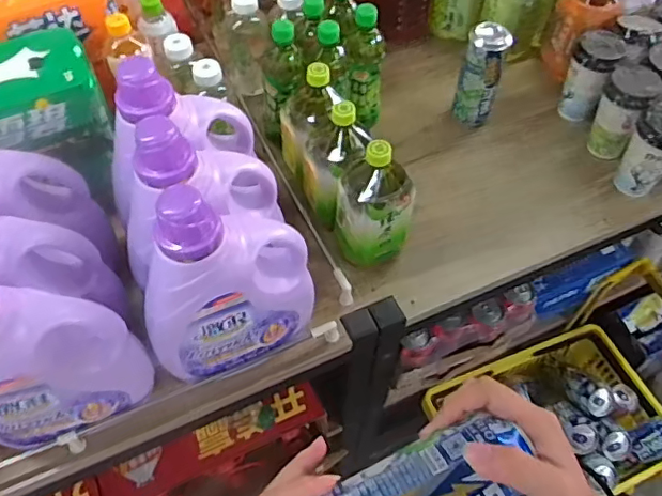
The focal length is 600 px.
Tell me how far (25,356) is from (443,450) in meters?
0.404

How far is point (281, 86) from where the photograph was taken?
3.038ft

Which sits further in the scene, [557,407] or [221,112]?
[557,407]

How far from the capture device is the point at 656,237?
47.76 inches

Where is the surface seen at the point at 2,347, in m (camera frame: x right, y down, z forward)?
(-0.304, 0.093, 0.557)

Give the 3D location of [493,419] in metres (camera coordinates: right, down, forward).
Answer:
(0.101, 0.107, 0.374)

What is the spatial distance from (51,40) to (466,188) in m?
0.645

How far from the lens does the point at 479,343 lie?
989 millimetres

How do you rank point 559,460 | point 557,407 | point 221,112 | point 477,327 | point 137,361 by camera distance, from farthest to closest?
1. point 557,407
2. point 477,327
3. point 221,112
4. point 137,361
5. point 559,460

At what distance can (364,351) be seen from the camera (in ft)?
3.619

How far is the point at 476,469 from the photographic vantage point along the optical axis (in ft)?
1.139

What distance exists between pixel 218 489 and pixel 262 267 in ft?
1.707

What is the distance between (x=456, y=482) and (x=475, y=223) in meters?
0.649

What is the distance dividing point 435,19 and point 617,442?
0.837 metres

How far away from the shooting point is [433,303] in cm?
85.5

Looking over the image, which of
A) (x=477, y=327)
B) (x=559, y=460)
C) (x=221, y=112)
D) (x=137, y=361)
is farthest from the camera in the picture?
(x=477, y=327)

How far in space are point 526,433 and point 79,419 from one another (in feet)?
1.718

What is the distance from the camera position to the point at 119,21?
0.827 meters

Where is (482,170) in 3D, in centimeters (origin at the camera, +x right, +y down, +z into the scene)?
(25.7, -13.1, 101.5)

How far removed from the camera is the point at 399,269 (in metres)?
0.891

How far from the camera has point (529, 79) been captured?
1110 millimetres

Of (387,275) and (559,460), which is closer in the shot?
(559,460)

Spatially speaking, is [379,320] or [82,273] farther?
[379,320]
